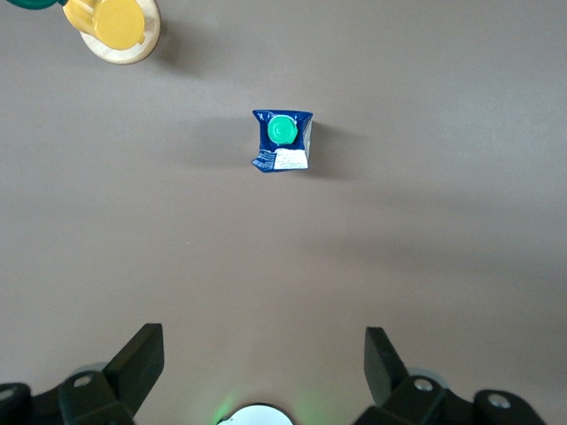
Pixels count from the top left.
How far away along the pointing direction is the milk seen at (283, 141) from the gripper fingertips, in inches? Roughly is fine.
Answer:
I'd say 9 inches.
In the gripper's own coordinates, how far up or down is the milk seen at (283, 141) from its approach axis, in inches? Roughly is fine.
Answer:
Go 5 inches up.
